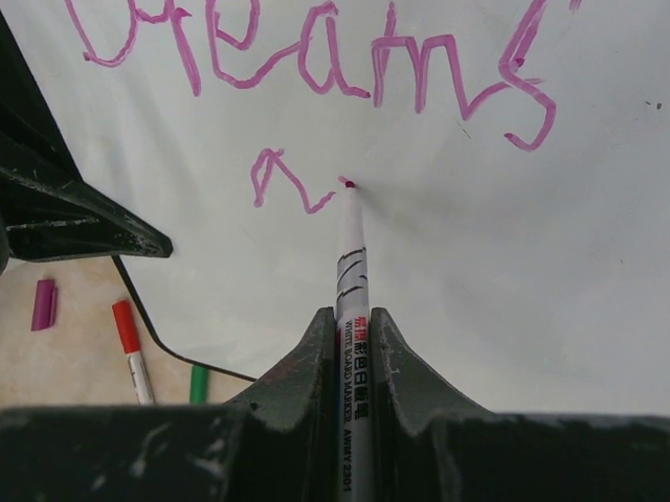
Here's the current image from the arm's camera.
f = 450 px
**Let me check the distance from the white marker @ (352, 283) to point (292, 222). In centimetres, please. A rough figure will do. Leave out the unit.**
7

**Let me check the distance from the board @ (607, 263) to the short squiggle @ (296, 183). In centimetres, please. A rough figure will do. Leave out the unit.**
13

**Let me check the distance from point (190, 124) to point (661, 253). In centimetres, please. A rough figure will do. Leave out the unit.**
18

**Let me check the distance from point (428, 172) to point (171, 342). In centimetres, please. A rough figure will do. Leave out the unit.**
25

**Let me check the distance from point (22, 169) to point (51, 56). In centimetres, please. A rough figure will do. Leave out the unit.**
6

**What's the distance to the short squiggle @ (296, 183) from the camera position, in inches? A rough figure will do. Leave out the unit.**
7

